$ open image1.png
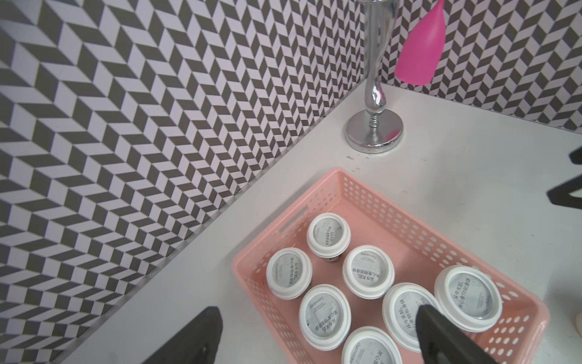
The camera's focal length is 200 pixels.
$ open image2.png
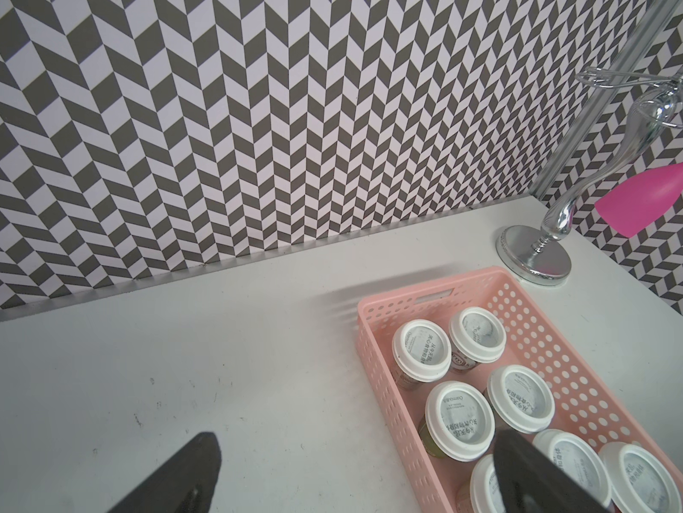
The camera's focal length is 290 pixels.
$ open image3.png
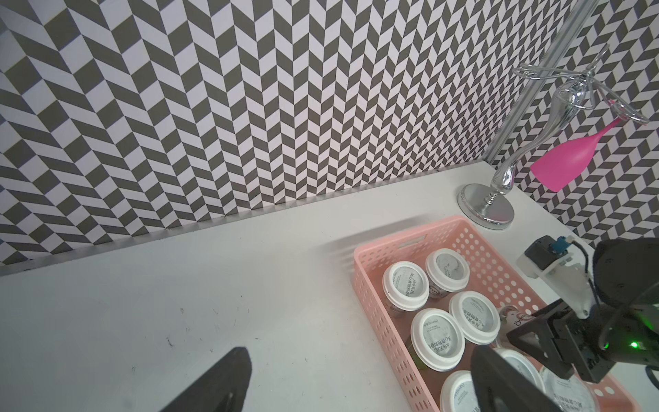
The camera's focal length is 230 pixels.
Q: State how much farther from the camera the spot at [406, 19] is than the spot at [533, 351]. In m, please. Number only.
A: 0.082
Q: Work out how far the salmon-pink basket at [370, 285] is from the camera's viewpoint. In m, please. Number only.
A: 0.331
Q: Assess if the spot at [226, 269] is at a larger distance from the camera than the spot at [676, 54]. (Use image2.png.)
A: Nope
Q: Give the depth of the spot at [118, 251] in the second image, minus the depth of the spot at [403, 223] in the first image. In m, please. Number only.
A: 0.066
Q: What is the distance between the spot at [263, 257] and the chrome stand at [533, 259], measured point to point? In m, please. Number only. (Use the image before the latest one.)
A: 0.528
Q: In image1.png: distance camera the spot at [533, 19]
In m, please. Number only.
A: 0.429
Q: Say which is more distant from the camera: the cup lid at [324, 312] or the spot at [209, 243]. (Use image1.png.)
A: spot at [209, 243]
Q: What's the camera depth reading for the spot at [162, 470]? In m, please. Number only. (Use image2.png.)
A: 0.073
